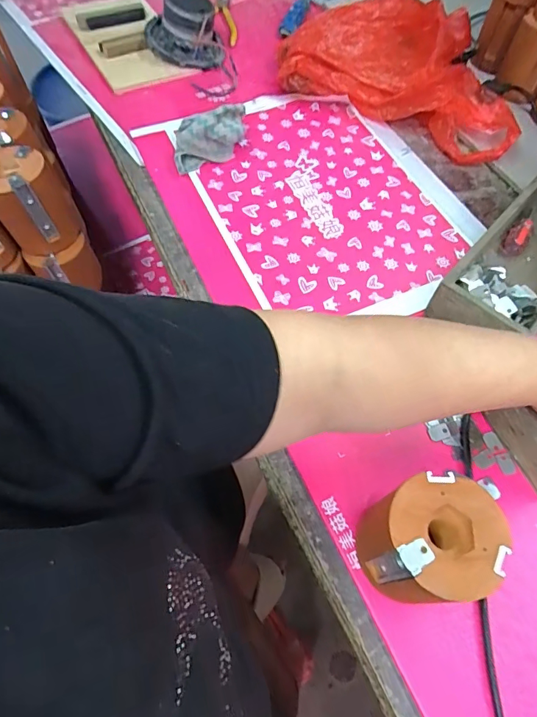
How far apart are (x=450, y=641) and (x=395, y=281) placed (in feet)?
1.170

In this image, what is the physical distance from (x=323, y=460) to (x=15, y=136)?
1.719 feet

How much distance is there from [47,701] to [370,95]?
72.7 centimetres

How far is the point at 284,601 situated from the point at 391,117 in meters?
0.937

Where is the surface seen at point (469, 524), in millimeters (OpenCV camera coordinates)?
(133, 109, 287)

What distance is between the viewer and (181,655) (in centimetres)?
17.0

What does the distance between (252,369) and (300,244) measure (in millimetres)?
369

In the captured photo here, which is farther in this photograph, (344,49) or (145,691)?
(344,49)

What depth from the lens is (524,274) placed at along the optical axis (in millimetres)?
516

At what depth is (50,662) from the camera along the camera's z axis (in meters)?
0.122

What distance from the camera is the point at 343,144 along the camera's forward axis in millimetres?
636

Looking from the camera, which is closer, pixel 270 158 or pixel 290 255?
pixel 290 255

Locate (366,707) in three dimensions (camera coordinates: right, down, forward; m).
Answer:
(0.189, 0.669, 0.846)

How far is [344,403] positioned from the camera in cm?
23.8

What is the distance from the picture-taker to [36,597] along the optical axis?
12.5 centimetres

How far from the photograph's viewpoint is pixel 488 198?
0.602 metres

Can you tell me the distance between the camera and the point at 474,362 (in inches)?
10.39

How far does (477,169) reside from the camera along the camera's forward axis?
24.57 inches

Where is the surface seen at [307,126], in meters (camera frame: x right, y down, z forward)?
(0.059, -0.349, 0.650)

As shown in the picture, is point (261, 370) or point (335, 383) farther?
point (335, 383)

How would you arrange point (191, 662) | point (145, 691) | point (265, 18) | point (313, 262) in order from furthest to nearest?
1. point (265, 18)
2. point (313, 262)
3. point (191, 662)
4. point (145, 691)

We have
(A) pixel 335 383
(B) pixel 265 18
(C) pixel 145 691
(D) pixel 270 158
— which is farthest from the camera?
(B) pixel 265 18

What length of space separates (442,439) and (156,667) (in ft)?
1.094
